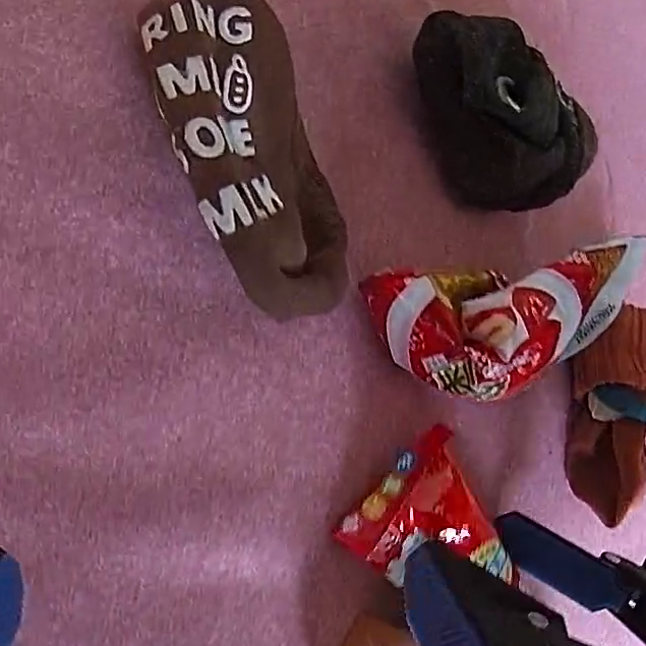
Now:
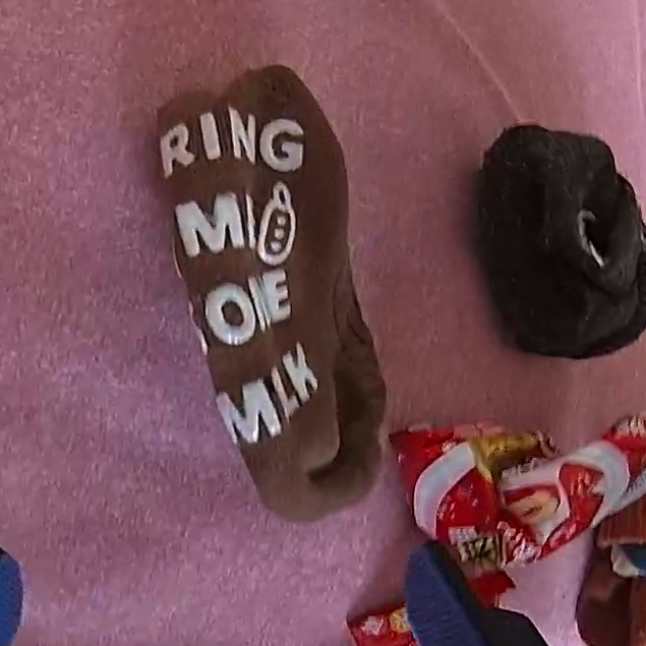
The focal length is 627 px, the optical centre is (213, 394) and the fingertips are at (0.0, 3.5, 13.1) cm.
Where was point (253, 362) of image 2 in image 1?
[226, 173]
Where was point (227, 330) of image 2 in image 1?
[202, 147]
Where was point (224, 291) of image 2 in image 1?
[197, 121]
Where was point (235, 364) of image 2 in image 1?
[211, 173]
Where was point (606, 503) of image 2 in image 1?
[565, 332]
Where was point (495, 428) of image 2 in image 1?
[451, 268]
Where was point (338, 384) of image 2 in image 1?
[302, 213]
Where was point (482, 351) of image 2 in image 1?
[432, 207]
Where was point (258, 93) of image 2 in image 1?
out of view
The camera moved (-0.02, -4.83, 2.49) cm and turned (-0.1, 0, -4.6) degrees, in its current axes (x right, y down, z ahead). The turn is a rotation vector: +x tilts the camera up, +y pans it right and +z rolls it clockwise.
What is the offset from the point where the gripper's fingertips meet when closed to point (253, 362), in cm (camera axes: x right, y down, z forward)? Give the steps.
Same point in image 1: (226, 173)
Lens distortion: small
With the camera's turn undone = (226, 173) rotated by (0.1, 0, 4.6) degrees = (244, 174)
Disparity in y = 174 - 362 = -188 px
Pixels from centre = 174 - 394 = -220 px
Depth = (focal length · move down - pixels from centre · move ahead) / disparity = (627 · (-4.83) - (-220) · 2.49) / (-188) = (-3028.41 - (-547.8)) / (-188) = -2480.61 / (-188) = 13.2 cm
Right of the camera = (x - centre x) · depth / focal length = (253 - 213) · 13.2 / 627 = 0.8 cm
Down from the camera = (y - centre y) · depth / focal length = (362 - 394) · 13.2 / 627 = -0.7 cm
From the fingertips = (right, down, depth) - fingertips = (0.8, -0.7, 13.2) - (0.0, 3.5, 13.1) = (0.8, -4.2, 0.1) cm
Between the fingers? no
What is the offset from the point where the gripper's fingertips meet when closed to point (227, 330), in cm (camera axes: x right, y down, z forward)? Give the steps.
Same point in image 1: (202, 147)
Lens distortion: too large to triangulate
Estimated depth ≈ 12.3 cm
Right of the camera = (x - centre x) · depth / focal length = (227 - 213) · 12.3 / 627 = 0.3 cm
Down from the camera = (y - centre y) · depth / focal length = (330 - 394) · 12.3 / 627 = -1.3 cm
From the fingertips = (right, down, depth) - fingertips = (0.3, -1.3, 12.3) - (0.0, 3.5, 13.1) = (0.3, -4.8, -0.8) cm
Between the fingers? no
